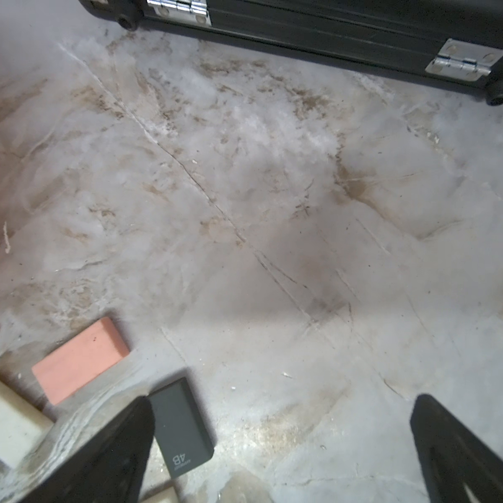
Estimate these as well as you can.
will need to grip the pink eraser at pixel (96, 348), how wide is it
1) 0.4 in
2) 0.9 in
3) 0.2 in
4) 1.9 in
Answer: 2
